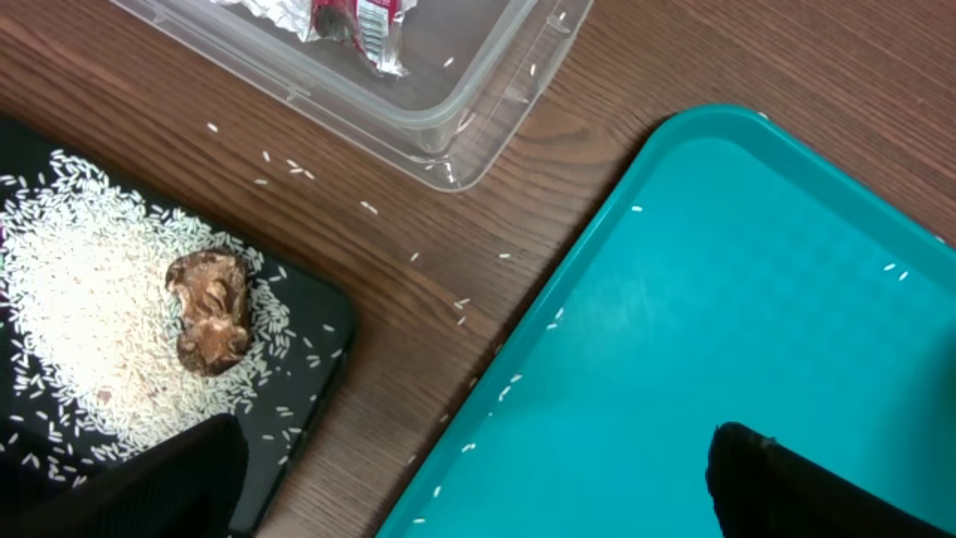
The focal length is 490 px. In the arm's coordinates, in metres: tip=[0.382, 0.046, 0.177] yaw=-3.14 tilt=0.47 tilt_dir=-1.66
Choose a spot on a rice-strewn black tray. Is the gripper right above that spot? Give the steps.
Rice-strewn black tray: at (300, 387)
Where the gripper would land: (462, 334)
Error right in the image ≈ -0.089 m
Error up in the image ≈ -0.031 m
Image right, in the arm's axes = (cos(yaw), sin(yaw)) = (cos(-3.14), sin(-3.14)) = (-1.000, -0.002)
Image up, in the arm's axes = (-sin(yaw), cos(yaw)) = (0.002, -1.000)
Move = error right × image right + error up × image up = -0.089 × (-1.000, -0.002) + (-0.031) × (0.002, -1.000) = (0.089, 0.031) m
Target = tip + move = (0.382, 0.046) + (0.089, 0.031) = (0.471, 0.077) m
Distance to move = √(0.089² + 0.031²) = 0.094 m
Lined up (within 0.02 m)? 0.094 ≥ 0.02, so no
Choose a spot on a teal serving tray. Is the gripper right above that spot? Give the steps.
Teal serving tray: at (744, 304)
Where the gripper would land: (462, 334)
Error right in the image ≈ 0.164 m
Error up in the image ≈ 0.019 m
Image right, in the arm's axes = (cos(yaw), sin(yaw)) = (cos(-3.14), sin(-3.14)) = (-1.000, -0.002)
Image up, in the arm's axes = (-sin(yaw), cos(yaw)) = (0.002, -1.000)
Move = error right × image right + error up × image up = 0.164 × (-1.000, -0.002) + 0.019 × (0.002, -1.000) = (-0.164, -0.019) m
Target = tip + move = (0.382, 0.046) + (-0.164, -0.019) = (0.218, 0.027) m
Distance to move = √((-0.164)² + (-0.019)²) = 0.165 m
Lined up (within 0.02 m)? 0.165 ≥ 0.02, so no
